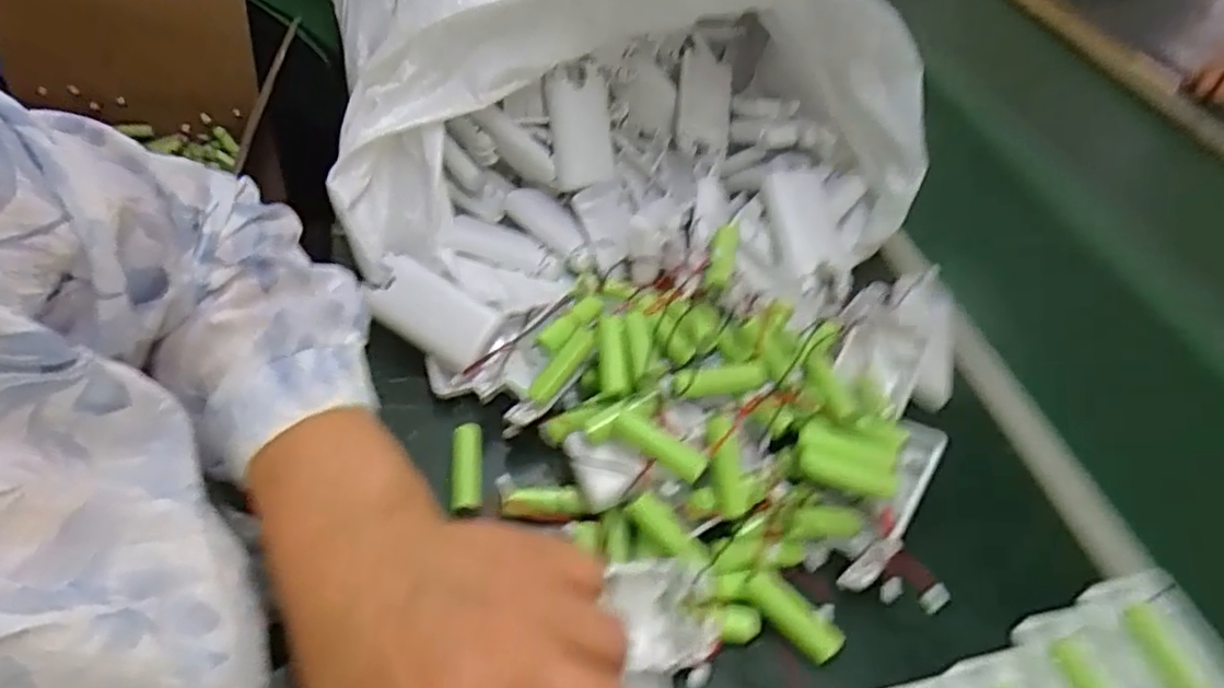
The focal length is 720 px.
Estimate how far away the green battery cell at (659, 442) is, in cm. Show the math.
Endpoints: (615, 418), (703, 473)
Physical size ≈ 5.3 cm
Apparent size = sqrt((703 - 615)^2 + (473 - 418)^2) = 104 px
Distance from the camera = focal length * physical size / apparent size = 720 * 5.3 / 104 = 36.7 cm
